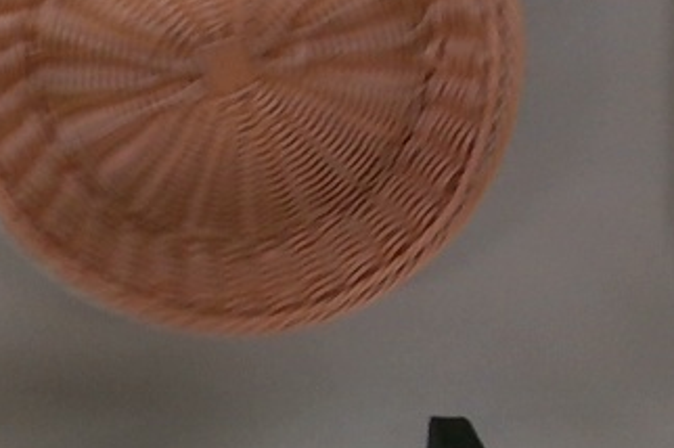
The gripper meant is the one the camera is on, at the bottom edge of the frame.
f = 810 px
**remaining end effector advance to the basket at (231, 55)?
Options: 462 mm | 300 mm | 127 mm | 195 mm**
300 mm

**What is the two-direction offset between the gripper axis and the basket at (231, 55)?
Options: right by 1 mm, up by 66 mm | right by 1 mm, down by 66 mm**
right by 1 mm, up by 66 mm

